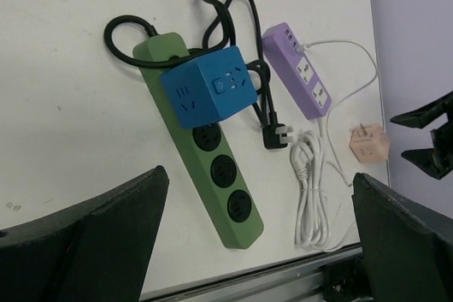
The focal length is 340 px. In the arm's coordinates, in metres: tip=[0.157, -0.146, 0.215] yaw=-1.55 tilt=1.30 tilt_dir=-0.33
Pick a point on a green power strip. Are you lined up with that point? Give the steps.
Green power strip: at (202, 146)
Going straight down, the gripper lands at: (73, 196)
Gap right in the image: about 0.106 m
Gap up in the image: about 0.057 m
Image right, in the arm's axes = (cos(yaw), sin(yaw)) = (cos(-1.55), sin(-1.55)) = (0.021, -1.000)
Image up, in the arm's axes = (-sin(yaw), cos(yaw)) = (1.000, 0.021)
Move = gap right * image right + gap up * image up = 0.106 * (0.021, -1.000) + 0.057 * (1.000, 0.021) = (0.059, -0.105) m
Target = tip + move = (0.157, -0.146) + (0.059, -0.105) = (0.216, -0.251) m
Length of the move = sqrt(0.059^2 + (-0.105)^2) = 0.120 m
Lined up (within 0.02 m)? 0.120 >= 0.02, so no
